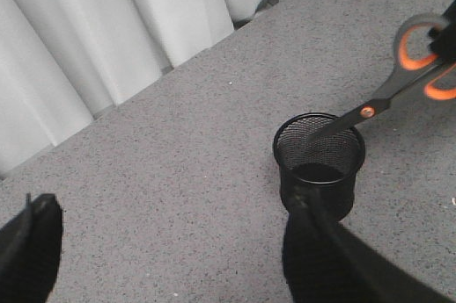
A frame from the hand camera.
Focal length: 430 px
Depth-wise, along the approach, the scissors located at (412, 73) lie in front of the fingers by 233 millimetres.
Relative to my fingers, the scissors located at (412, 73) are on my right.
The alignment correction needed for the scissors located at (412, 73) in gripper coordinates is 191 millimetres to the right and 27 millimetres down.
